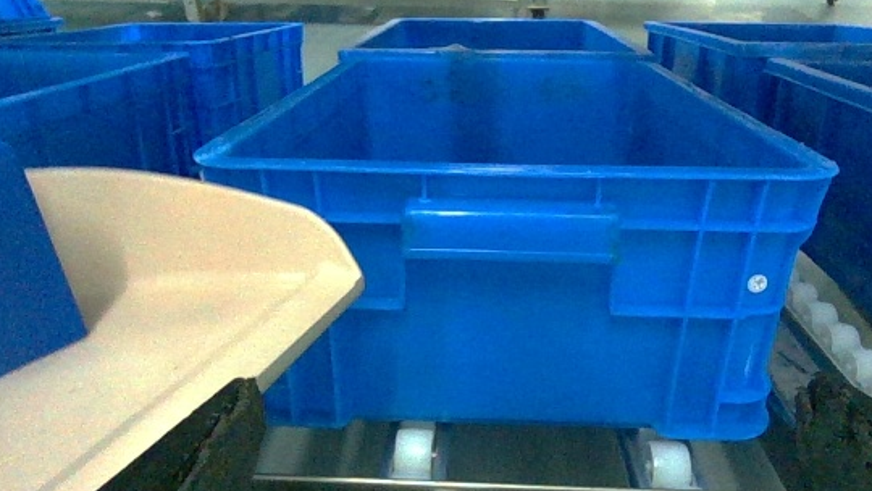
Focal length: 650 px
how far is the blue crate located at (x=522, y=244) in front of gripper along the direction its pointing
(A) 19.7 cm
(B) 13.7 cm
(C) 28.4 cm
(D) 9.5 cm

(A) 19.7 cm

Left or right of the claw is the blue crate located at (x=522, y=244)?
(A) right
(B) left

(A) right

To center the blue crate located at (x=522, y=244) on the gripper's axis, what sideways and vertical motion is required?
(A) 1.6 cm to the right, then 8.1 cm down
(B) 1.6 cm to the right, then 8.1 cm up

(A) 1.6 cm to the right, then 8.1 cm down

